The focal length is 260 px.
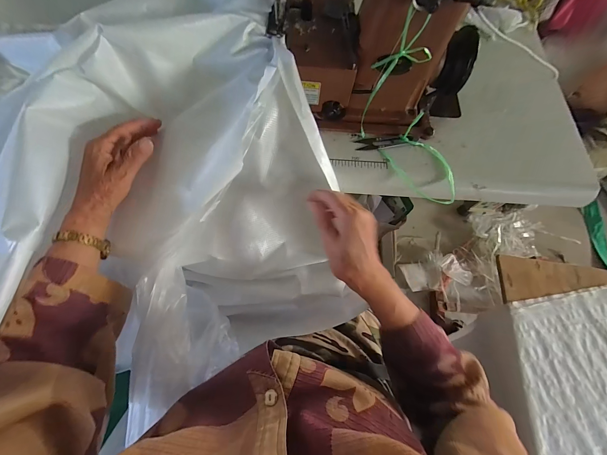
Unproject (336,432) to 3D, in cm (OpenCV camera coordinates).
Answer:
(2.8, 17.0, 21.8)

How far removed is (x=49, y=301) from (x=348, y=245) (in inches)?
12.87

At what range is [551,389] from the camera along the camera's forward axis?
49.7 centimetres

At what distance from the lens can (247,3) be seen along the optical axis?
1.231 feet

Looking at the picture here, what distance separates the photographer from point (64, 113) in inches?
12.49

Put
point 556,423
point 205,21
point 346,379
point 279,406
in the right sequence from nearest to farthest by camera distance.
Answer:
point 279,406, point 346,379, point 205,21, point 556,423

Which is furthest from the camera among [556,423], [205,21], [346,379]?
[556,423]

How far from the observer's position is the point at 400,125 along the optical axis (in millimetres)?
439

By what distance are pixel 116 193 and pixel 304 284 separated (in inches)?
11.45

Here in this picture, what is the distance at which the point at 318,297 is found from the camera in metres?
0.45

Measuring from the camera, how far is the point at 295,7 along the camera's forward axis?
0.39 m

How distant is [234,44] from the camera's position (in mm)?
361

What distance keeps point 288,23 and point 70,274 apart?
0.43m

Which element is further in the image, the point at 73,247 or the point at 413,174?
the point at 413,174

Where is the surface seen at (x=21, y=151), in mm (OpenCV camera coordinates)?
(-305, -82, 286)

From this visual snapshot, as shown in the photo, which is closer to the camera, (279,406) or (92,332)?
(279,406)

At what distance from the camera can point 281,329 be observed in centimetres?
45.6

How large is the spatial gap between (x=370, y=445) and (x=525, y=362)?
500mm

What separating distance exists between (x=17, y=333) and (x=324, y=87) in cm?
45.5

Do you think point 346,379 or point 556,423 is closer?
point 346,379

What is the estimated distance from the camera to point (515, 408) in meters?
0.50

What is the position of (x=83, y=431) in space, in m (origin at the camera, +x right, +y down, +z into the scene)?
(-0.203, 0.189, 0.244)

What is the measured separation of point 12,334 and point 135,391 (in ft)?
0.47
